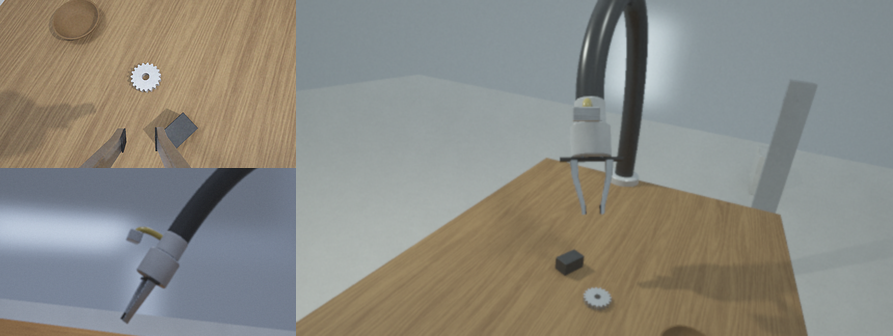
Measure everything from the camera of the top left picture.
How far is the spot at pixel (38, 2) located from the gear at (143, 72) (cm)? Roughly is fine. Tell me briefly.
~26 centimetres
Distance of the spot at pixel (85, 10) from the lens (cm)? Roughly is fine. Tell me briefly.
Somewhere near 35 centimetres.
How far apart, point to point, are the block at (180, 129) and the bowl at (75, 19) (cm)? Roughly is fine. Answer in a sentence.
That's roughly 27 centimetres.
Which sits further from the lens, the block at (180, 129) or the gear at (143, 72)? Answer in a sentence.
The gear is further away.
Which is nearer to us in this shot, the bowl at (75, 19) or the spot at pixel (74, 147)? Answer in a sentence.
The spot at pixel (74, 147) is closer to the camera.
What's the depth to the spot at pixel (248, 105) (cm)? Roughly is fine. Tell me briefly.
26 centimetres or so.
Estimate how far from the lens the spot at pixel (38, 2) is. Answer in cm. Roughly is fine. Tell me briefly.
Somewhere near 38 centimetres.
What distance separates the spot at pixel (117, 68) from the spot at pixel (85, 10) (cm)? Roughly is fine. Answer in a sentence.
They're about 13 centimetres apart.
